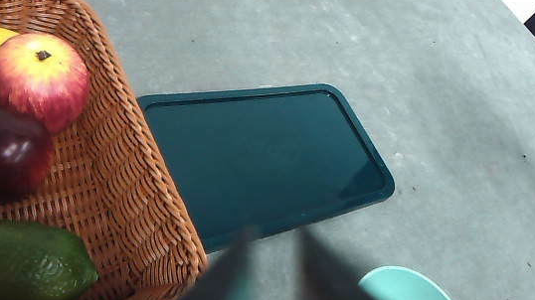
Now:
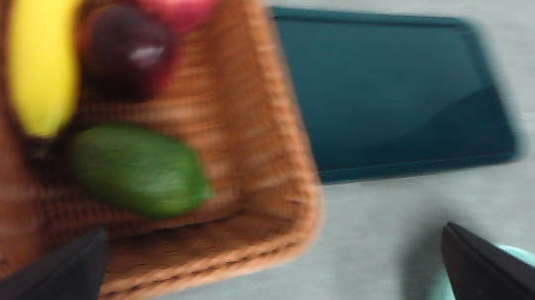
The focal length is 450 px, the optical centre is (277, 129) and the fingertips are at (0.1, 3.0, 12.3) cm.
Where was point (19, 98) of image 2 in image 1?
out of view
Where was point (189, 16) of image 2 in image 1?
[61, 110]
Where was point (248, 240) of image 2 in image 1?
out of view
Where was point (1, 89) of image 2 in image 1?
out of view
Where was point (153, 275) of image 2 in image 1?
out of view
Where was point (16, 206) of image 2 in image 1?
out of view
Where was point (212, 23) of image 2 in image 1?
[88, 116]
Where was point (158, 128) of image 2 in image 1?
[39, 225]
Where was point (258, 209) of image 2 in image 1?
[148, 282]
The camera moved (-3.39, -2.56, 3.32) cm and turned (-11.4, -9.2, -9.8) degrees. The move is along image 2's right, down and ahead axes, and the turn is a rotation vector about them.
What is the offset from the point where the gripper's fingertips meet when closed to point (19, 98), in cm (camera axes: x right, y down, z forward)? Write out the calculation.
Same point in image 1: out of view, so can't triangulate
Depth by eye ≈ 26.2 cm
Right of the camera = (x - centre x) × depth / focal length = (19 - 277) × 26.2 / 450 = -15.0 cm
Down from the camera = (y - centre y) × depth / focal length = (98 - 129) × 26.2 / 450 = -1.8 cm
From the fingertips = (right, down, depth) - fingertips = (-15.0, -1.8, 26.2) - (0.1, 3.0, 12.3) = (-15.1, -4.8, 13.9) cm
Between the fingers? no
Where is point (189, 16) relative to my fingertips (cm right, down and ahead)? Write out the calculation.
Same point in image 1: (61, 110)
Lens distortion: small
Without the rotation = (61, 110) rotated by (11.4, 9.2, 9.8) degrees = (152, -8)
Disparity in x = 152 - 189 = -37 px
Pixels from centre = 152 - 277 = -125 px
Depth = (focal length × move right - pixels from centre × move ahead) / disparity = (450 × (-3.39) - (-125) × 3.32) / (-37) = (-1525.5 - (-415)) / (-37) = -1110.5 / (-37) = 30.0 cm
Right of the camera = (x - centre x) × depth / focal length = (189 - 277) × 30.0 / 450 = -5.9 cm
Down from the camera = (y - centre y) × depth / focal length = (16 - 129) × 30.0 / 450 = -7.5 cm
From the fingertips = (right, down, depth) - fingertips = (-5.9, -7.5, 30.0) - (0.1, 3.0, 12.3) = (-6.0, -10.5, 17.7) cm
Between the fingers? no
